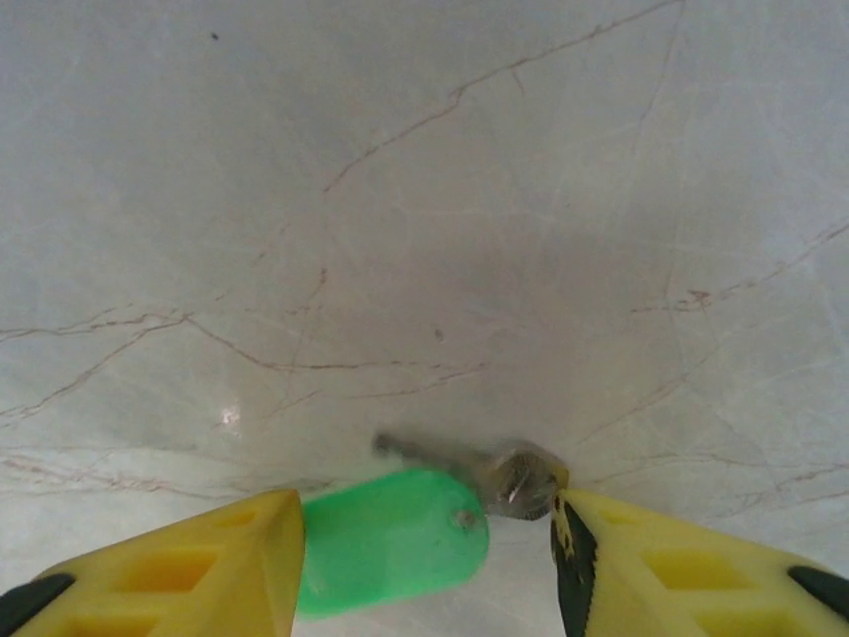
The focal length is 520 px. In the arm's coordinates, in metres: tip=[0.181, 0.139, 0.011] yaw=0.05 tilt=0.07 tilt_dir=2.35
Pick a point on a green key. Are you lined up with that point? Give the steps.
Green key: pixel (385, 544)
Going straight down, the gripper lands at: (426, 517)
Error right in the picture: about -0.007 m
Error up in the picture: about -0.005 m
Picture right, in the arm's axes = (cos(yaw), sin(yaw)) = (cos(0.05), sin(0.05)) = (0.999, 0.050)
Picture up, in the arm's axes = (-sin(yaw), cos(yaw)) = (-0.050, 0.999)
Move = error right * picture right + error up * picture up = -0.007 * (0.999, 0.050) + (-0.005) * (-0.050, 0.999) = (-0.007, -0.005) m
Target = tip + move = (0.181, 0.139) + (-0.007, -0.005) = (0.174, 0.134) m
Distance to move = sqrt((-0.007)^2 + (-0.005)^2) = 0.009 m
Lined up (within 0.02 m)? 0.009 < 0.02, so yes
